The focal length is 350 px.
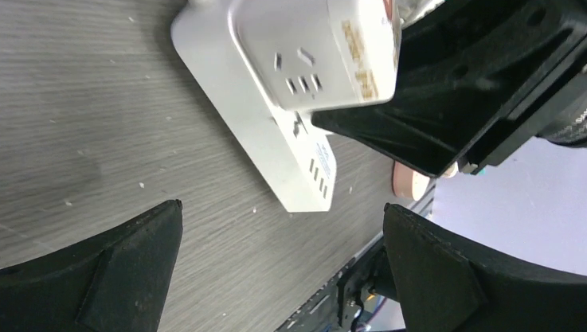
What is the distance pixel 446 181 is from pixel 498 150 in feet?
1.909

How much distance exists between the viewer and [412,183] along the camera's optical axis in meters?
0.477

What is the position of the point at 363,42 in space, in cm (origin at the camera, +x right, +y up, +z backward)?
(2.7, 4.7, -13.3)

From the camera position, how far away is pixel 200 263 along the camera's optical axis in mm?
218

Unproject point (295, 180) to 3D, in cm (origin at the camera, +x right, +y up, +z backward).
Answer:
(0.1, -0.9, -22.7)

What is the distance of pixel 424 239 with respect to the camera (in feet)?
0.342

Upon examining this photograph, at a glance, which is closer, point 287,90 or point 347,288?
point 287,90

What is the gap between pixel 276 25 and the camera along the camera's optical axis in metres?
0.139

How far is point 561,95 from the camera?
141 millimetres

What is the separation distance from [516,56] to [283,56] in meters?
0.092

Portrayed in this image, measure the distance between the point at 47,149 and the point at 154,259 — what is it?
0.067 metres

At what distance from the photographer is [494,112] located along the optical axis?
154 millimetres

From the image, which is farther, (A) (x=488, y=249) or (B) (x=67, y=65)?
(B) (x=67, y=65)

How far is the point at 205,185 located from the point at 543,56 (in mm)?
176

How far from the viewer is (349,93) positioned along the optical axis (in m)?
0.152

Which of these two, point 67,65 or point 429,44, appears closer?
point 67,65

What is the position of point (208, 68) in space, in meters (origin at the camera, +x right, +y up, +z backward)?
(-0.041, 0.047, -0.165)

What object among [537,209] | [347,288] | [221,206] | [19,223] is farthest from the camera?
[537,209]

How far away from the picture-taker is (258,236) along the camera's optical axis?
26.2 centimetres

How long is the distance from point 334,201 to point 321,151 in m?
0.125

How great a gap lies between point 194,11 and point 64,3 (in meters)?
0.051

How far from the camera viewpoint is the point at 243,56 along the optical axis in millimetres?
154

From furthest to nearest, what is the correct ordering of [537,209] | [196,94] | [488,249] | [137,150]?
1. [537,209]
2. [196,94]
3. [137,150]
4. [488,249]
